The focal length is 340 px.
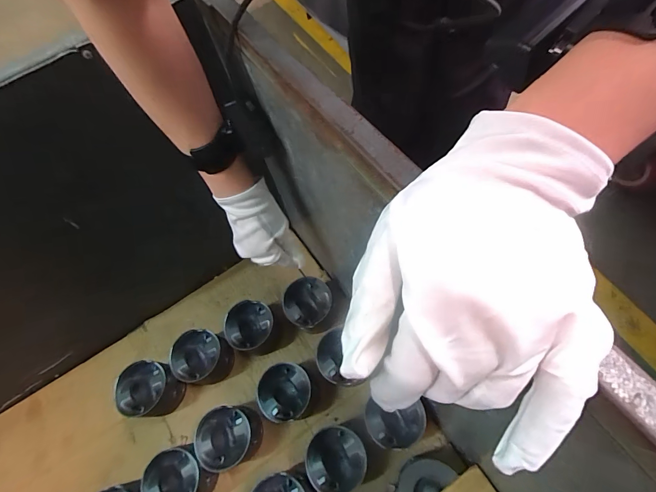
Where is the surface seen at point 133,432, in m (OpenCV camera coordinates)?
(-0.333, 0.321, 0.583)

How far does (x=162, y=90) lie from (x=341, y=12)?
2.589 ft

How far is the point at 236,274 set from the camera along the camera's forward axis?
2.354 ft

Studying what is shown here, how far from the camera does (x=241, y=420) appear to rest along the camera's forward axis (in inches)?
20.72

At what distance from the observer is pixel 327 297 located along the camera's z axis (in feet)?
1.928

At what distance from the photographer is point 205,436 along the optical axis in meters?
0.516

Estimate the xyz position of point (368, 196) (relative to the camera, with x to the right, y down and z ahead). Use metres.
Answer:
(0.030, -0.037, 0.251)

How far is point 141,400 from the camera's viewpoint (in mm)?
562

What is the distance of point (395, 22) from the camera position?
408 millimetres

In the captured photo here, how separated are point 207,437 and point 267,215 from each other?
359 millimetres

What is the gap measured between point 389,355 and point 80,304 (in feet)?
2.226

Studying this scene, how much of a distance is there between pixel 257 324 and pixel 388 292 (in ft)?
1.657

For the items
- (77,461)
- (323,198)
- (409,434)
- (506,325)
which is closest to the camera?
(506,325)

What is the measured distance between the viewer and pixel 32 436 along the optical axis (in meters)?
0.588

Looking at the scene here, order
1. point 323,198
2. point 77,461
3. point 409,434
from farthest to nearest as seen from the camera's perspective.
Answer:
point 77,461, point 409,434, point 323,198

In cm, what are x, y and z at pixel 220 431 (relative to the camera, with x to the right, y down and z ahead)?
(-17.1, 29.7, 54.1)

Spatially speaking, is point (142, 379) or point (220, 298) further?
point (220, 298)

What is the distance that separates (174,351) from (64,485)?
27.2cm

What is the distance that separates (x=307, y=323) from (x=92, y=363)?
0.420 m

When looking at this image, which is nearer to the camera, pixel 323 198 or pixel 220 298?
pixel 323 198

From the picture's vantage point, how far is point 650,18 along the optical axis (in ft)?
0.432

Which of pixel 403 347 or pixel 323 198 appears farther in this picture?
pixel 323 198

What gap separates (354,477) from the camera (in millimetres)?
484
